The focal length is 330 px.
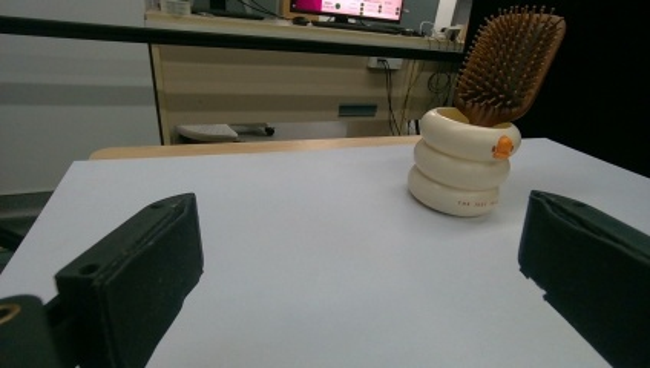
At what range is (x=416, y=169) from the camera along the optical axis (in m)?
0.379

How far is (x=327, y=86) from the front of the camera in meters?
1.551

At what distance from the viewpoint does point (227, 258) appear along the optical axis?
267mm

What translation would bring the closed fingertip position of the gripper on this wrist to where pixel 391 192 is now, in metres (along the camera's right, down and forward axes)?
(0.069, 0.003, 0.283)

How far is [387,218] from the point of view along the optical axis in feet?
1.130

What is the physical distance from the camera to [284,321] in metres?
0.218

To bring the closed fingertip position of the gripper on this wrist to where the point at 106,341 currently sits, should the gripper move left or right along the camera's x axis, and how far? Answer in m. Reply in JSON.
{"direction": "left", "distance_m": 0.047}

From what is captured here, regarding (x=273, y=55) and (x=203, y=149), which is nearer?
(x=203, y=149)

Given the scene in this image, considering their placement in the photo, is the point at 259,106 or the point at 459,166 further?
the point at 259,106

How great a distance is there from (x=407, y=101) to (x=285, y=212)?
153.0 centimetres

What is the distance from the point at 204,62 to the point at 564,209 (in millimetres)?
1430

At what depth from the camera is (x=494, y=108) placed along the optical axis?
0.346 meters

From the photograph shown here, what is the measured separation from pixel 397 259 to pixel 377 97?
58.39 inches

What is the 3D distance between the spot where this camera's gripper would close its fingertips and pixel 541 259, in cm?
5.5

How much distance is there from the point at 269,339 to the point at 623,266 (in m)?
0.187

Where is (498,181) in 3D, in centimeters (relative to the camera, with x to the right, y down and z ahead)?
(18.0, -0.2, 34.4)

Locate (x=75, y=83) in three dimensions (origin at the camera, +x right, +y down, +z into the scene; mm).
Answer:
(-872, -351, 1153)

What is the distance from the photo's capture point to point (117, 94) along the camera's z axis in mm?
1217

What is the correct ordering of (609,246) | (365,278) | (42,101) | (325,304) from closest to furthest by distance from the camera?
(609,246), (325,304), (365,278), (42,101)

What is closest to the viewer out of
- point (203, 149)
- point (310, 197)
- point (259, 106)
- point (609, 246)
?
point (609, 246)

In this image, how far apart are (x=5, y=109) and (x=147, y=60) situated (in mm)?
479

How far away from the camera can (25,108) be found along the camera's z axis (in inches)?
44.34

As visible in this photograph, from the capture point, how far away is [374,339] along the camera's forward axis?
21.3 cm

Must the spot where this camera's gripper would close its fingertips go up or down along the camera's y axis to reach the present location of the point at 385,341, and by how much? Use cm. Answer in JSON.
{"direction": "down", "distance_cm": 9.3}

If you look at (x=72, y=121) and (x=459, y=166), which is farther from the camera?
(x=72, y=121)

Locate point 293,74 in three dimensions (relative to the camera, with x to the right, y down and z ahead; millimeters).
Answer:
(-140, -482, 1463)

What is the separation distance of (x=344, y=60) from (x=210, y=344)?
4.846 ft
